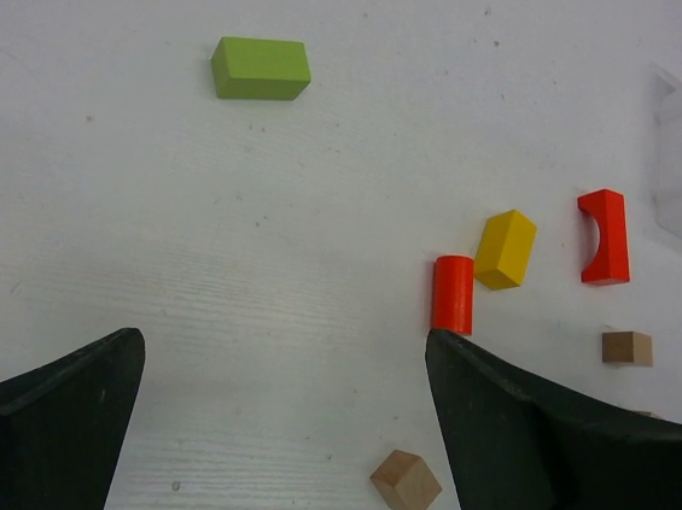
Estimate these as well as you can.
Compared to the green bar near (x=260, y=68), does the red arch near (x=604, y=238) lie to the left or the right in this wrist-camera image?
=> right
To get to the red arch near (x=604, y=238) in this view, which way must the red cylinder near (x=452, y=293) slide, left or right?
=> right
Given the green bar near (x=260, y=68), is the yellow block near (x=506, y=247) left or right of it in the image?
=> right
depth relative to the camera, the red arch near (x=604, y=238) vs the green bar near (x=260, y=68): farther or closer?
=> farther
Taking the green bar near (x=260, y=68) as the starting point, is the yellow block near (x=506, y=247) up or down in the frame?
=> down
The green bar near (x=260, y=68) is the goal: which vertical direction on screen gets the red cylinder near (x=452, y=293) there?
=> up
